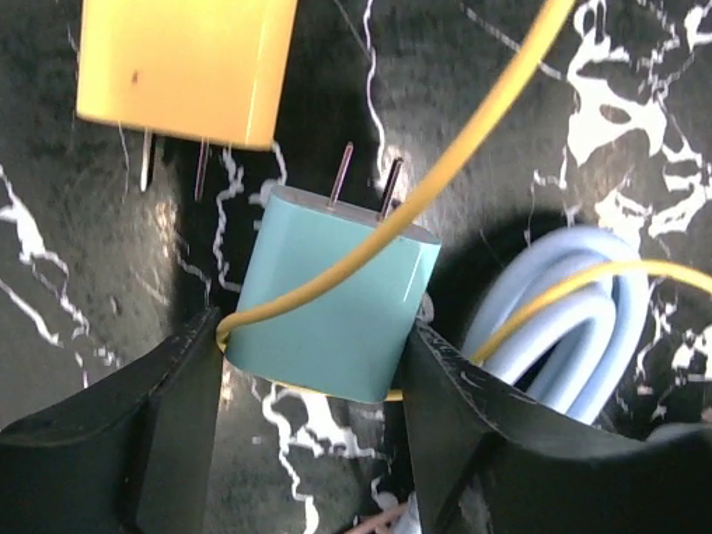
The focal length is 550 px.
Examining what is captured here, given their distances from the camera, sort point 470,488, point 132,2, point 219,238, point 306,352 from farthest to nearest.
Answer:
point 219,238
point 306,352
point 132,2
point 470,488

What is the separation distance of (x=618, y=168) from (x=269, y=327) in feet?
0.34

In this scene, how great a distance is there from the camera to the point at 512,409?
8.5 cm

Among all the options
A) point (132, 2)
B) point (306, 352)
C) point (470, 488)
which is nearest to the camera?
point (470, 488)

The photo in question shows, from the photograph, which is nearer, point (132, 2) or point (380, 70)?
point (132, 2)

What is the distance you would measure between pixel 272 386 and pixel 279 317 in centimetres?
4.7

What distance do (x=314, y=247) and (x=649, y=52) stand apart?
0.337ft

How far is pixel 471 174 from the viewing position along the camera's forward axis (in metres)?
0.15

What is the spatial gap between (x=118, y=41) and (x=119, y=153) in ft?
0.12

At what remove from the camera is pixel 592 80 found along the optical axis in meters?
0.14

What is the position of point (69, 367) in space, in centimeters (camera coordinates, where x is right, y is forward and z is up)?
(-8.2, 15.1, -2.9)

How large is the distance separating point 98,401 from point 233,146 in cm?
7.7

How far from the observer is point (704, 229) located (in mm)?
163

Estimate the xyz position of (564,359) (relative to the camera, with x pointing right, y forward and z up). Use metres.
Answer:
(0.056, 0.152, -0.025)

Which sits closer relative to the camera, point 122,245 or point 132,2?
point 132,2

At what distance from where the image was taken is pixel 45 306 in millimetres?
144

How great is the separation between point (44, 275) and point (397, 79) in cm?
10.6

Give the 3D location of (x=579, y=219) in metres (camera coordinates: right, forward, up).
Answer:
(0.063, 0.157, 0.014)

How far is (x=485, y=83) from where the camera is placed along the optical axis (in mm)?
141

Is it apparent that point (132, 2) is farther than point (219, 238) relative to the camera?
No

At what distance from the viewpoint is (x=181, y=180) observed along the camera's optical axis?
13.8cm

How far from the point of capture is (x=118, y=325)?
0.488 ft

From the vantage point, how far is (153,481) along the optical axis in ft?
0.19
